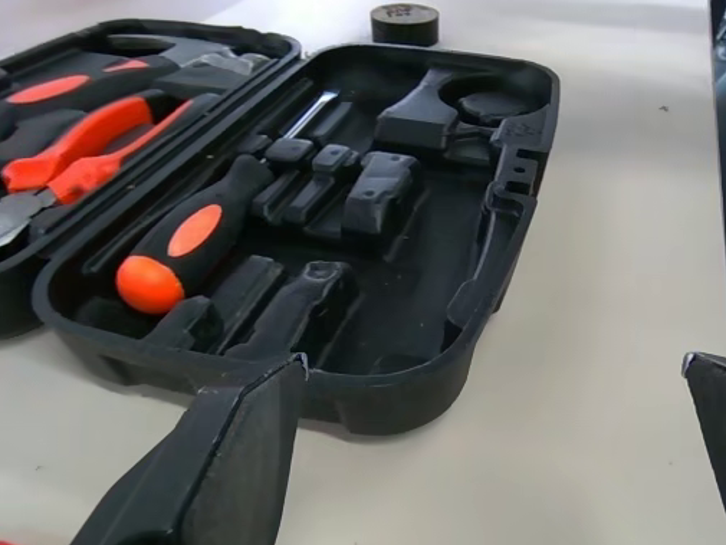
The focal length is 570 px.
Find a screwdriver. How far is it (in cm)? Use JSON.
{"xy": [184, 248], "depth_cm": 19.1}
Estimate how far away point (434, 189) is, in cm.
25.4
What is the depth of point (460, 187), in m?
0.254
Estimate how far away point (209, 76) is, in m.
0.299
